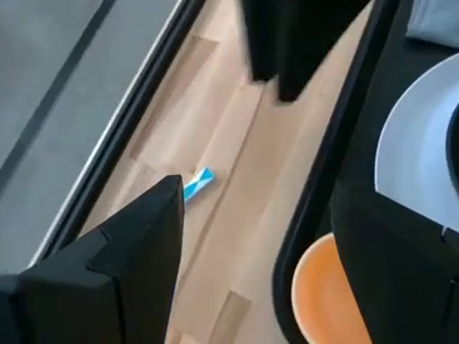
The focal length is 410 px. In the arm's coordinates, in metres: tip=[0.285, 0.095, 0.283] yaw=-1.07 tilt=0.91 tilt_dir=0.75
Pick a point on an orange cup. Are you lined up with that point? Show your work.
Orange cup: at (324, 302)
Going straight down, the gripper lands at: (324, 291)
Offset right in the picture ≈ -0.001 m
Offset up in the picture ≈ -0.006 m
Picture right, in the arm's axes = (cos(yaw), sin(yaw)) = (cos(-1.07), sin(-1.07)) = (0.480, -0.877)
Picture up, in the arm's axes = (-sin(yaw), cos(yaw)) = (0.877, 0.480)
Move = offset right × picture right + offset up × picture up = -0.001 × (0.480, -0.877) + (-0.006) × (0.877, 0.480) = (-0.006, -0.002) m
New position = tip + move = (0.285, 0.095) + (-0.006, -0.002) = (0.279, 0.093) m
Length of the move = √((-0.006)² + (-0.002)²) = 0.006 m
Lined up (within 0.02 m)? 0.006 < 0.02, so yes
